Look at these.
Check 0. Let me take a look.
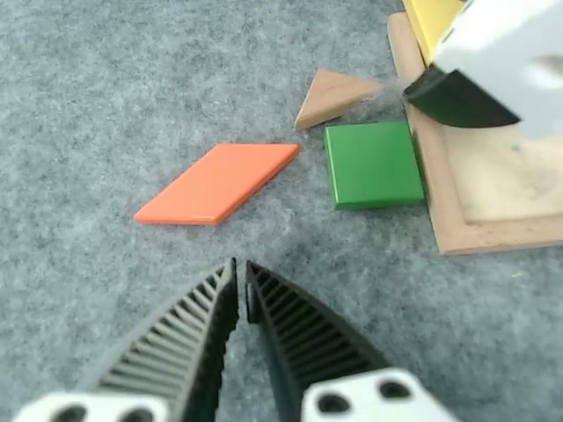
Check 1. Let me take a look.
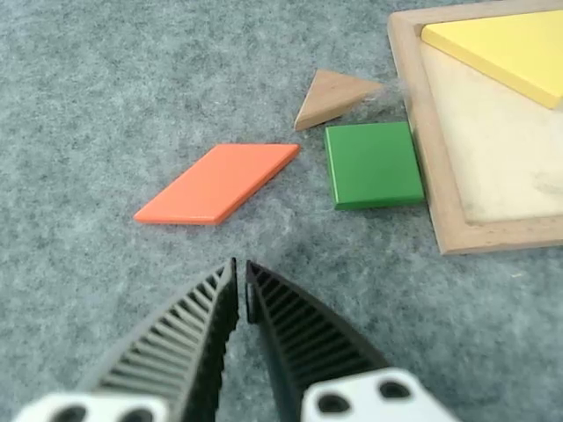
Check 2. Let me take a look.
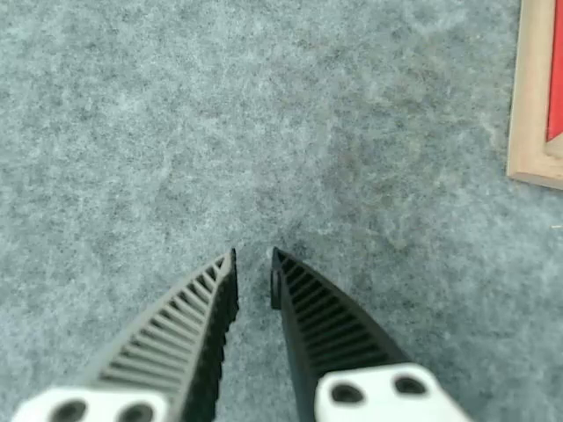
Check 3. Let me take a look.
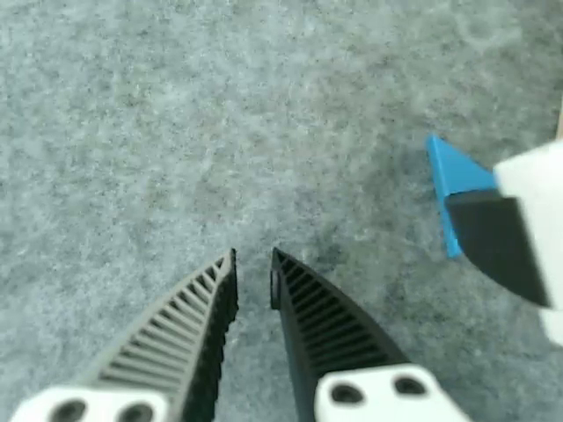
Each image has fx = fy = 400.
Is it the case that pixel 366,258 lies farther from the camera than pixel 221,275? yes
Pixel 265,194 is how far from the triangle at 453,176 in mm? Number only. 68
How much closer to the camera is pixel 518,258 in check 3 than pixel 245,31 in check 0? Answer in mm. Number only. 120
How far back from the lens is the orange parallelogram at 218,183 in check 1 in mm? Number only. 159
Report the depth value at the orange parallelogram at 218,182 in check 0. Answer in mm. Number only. 157
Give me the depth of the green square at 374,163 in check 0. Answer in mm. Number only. 154
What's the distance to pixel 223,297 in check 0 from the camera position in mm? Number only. 112
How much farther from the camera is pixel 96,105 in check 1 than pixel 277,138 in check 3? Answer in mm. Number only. 30
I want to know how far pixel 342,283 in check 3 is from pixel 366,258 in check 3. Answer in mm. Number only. 13
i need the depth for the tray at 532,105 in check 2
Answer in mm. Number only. 145
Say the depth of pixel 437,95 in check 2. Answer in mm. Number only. 156
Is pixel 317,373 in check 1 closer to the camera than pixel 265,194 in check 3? yes
